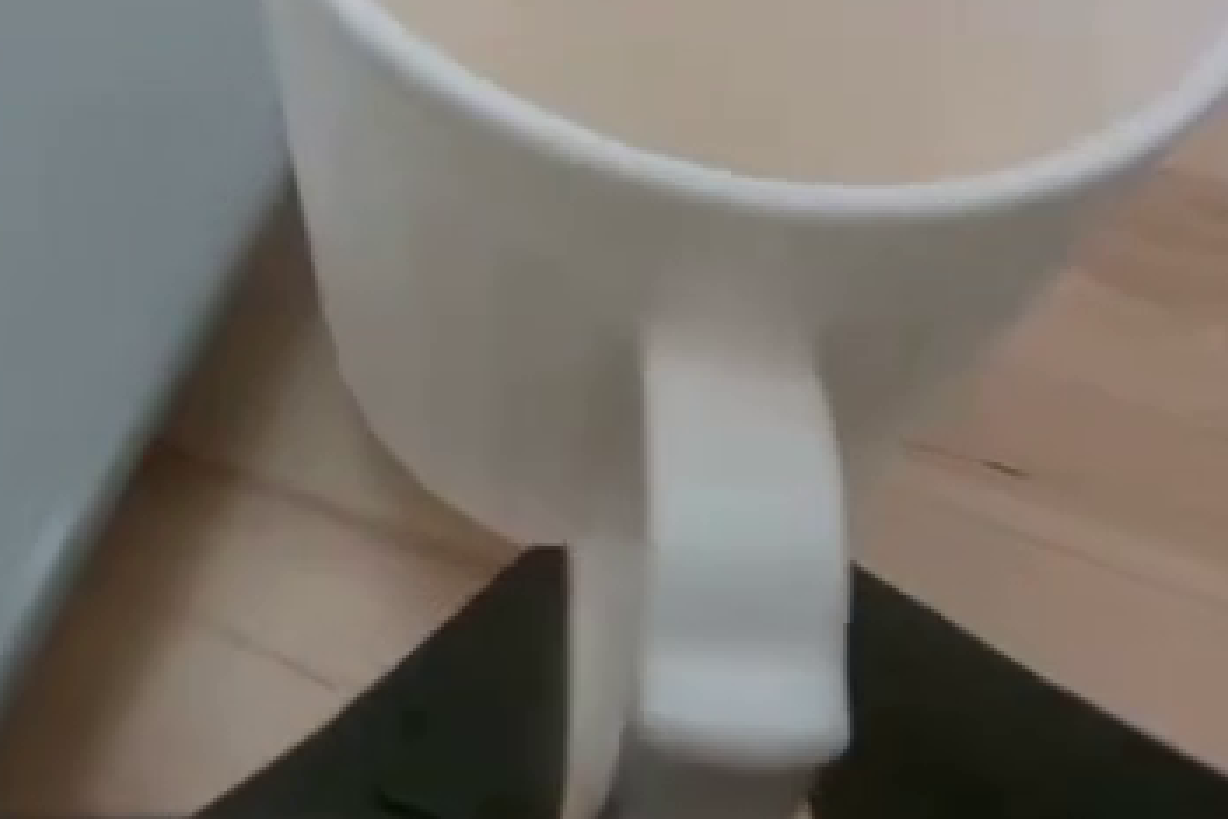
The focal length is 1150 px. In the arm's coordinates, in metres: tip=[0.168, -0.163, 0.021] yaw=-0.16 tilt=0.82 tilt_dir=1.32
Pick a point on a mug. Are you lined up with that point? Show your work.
Mug: at (739, 71)
Where the gripper would land if lowered vertically: (680, 588)
Offset right in the picture ≈ 0.013 m
Offset up in the picture ≈ 0.075 m
Picture right, in the arm's axes = (cos(yaw), sin(yaw)) = (cos(-0.16), sin(-0.16)) = (0.987, -0.159)
Picture up, in the arm's axes = (-sin(yaw), cos(yaw)) = (0.159, 0.987)
Move = offset right × picture right + offset up × picture up = 0.013 × (0.987, -0.159) + 0.075 × (0.159, 0.987) = (0.025, 0.072) m
Target = tip + move = (0.168, -0.163) + (0.025, 0.072) = (0.193, -0.091) m
Distance to move = √(0.025² + 0.072²) = 0.076 m
Lined up (within 0.02 m)? 0.076 ≥ 0.02, so no
